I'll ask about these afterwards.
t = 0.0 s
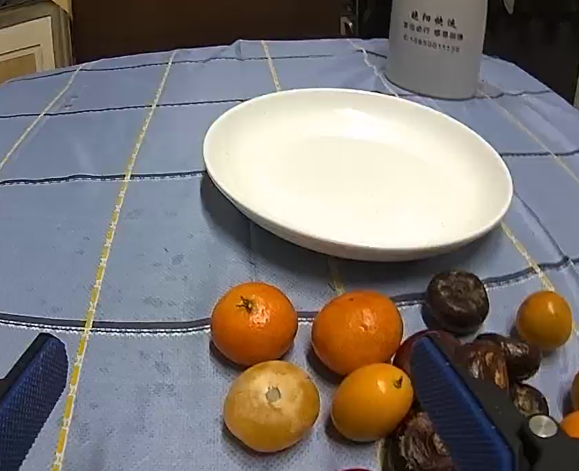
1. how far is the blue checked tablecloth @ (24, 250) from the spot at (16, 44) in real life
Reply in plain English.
About 107.5cm, straight-line.
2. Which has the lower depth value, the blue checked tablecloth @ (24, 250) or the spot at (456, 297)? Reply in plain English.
I'd say the spot at (456, 297).
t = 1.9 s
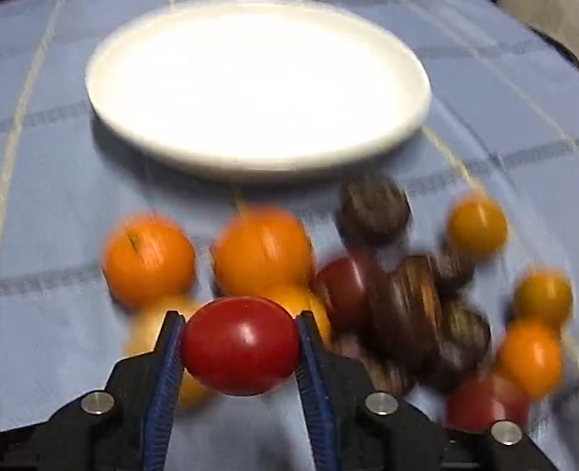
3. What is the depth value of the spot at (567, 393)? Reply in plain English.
About 17.4cm from the camera.
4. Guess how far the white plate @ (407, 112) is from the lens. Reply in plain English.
27.0cm, roughly.
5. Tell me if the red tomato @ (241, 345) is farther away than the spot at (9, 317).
No.
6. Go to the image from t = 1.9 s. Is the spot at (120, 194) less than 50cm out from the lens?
Yes.
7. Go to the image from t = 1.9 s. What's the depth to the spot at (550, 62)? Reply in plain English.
About 40.4cm.
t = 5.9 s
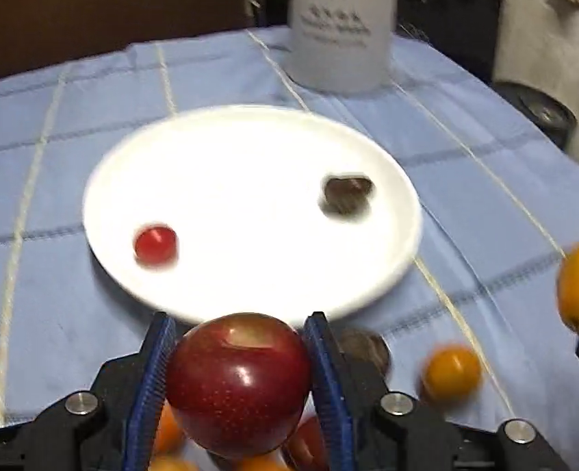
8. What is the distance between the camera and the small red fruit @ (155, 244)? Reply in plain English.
Looks like 27.2cm.
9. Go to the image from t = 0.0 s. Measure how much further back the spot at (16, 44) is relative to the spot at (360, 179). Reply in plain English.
Estimated 60.6cm.
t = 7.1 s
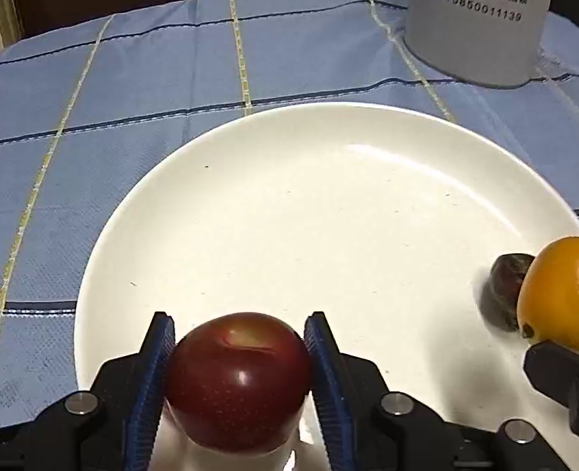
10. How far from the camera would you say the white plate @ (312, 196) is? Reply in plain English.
Estimated at 23.8cm.
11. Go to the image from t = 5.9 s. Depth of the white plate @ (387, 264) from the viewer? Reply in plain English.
28.3cm from the camera.
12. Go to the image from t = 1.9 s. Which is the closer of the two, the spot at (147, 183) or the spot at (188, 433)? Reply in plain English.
The spot at (188, 433).
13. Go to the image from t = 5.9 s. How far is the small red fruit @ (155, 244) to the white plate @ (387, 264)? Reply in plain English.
15.7cm or so.
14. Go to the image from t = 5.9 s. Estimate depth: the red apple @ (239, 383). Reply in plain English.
Approximately 9.3cm.
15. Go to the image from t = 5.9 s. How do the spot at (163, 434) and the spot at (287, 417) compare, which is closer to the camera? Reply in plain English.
Pretty sure it's the spot at (287, 417).
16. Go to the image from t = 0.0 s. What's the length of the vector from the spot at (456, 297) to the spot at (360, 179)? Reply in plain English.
Straight line: 14.9cm.
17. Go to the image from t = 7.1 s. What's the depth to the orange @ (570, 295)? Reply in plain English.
Somewhere near 9.9cm.
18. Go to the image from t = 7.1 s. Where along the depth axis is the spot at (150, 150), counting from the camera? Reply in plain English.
27.9cm or so.
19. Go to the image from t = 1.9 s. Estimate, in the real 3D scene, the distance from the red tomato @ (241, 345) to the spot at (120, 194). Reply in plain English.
I get 17.3cm.
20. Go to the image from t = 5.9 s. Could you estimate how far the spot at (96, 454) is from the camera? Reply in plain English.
Close to 6.4cm.
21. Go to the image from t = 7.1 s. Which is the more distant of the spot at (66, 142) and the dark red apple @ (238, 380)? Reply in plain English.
The spot at (66, 142), by depth.
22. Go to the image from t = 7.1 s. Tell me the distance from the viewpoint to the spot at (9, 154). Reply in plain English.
It's 28.3cm away.
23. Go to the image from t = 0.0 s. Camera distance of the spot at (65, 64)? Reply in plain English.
I'd estimate 102.0cm.
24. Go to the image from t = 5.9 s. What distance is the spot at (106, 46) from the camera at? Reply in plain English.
103.6cm from the camera.
